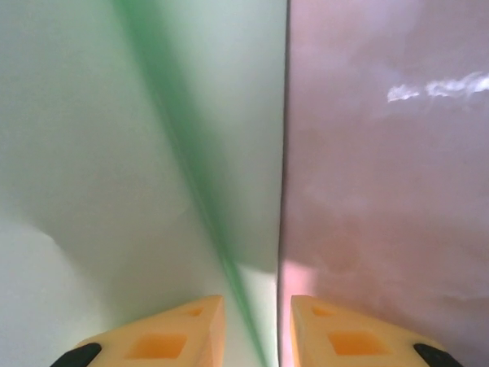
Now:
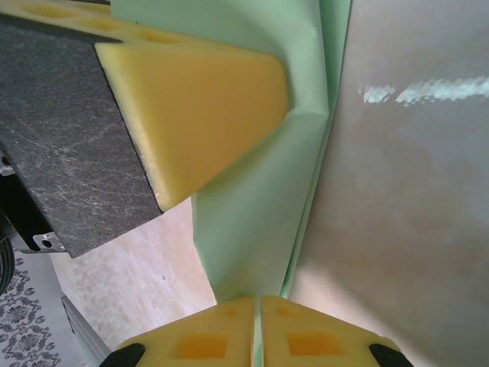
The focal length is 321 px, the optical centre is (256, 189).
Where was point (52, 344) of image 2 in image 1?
hidden
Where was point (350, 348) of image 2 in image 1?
on the gripper
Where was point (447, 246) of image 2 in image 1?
[352, 286]
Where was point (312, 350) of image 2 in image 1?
on the gripper
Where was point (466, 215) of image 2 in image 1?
[360, 261]
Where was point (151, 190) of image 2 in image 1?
moved
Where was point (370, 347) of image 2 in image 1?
on the gripper
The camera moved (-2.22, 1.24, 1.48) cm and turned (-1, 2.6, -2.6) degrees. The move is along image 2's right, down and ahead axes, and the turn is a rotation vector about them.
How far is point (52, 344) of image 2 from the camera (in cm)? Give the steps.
Same point in image 1: hidden, so can't triangulate
Depth by eye ≈ 57.2 cm
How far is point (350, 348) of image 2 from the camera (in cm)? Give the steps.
Same point in image 1: it moves with the camera, so can't triangulate
Depth by eye ≈ 6.1 cm
